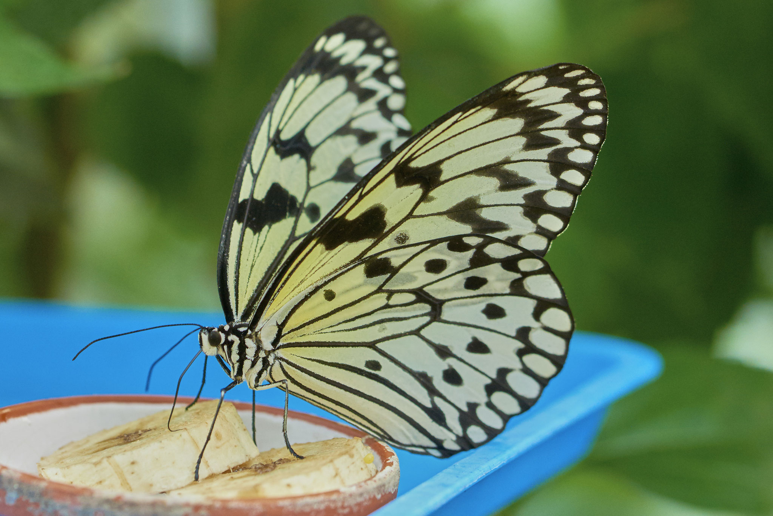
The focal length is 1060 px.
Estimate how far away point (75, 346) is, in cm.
21.7
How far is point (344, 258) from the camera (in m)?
0.18
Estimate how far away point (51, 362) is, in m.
0.22
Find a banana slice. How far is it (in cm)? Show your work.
Position in the image: (154, 451)
Endpoints: (38, 471), (248, 434)
Apparent size = sqrt((248 - 38)^2 + (471 - 434)^2) = 213 px
Real size: about 3.0 cm
Distance from the camera = focal length * real size / apparent size = 1060 * 3.0 / 213 = 14.9 cm
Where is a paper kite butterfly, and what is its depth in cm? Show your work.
Position in the image: (403, 243)
Endpoints: (288, 447), (514, 76)
Apparent size = sqrt((514 - 288)^2 + (447 - 76)^2) = 434 px
Real size: about 7.5 cm
Distance from the camera = focal length * real size / apparent size = 1060 * 7.5 / 434 = 18.3 cm
